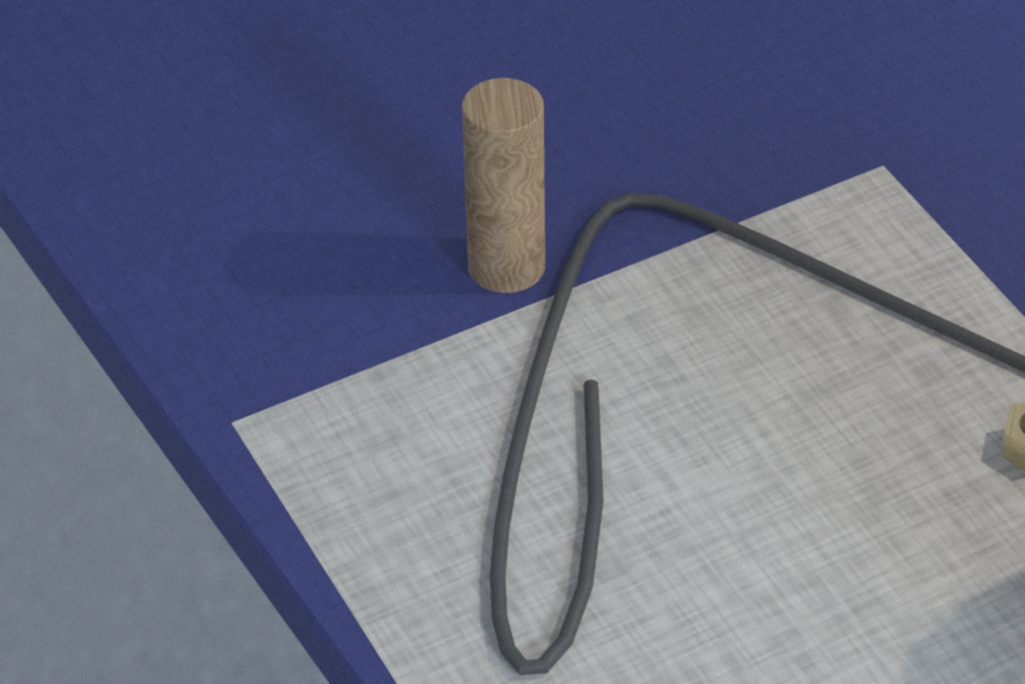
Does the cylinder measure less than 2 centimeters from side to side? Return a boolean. False
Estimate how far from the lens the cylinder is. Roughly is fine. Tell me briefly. Maybe 112 centimeters.
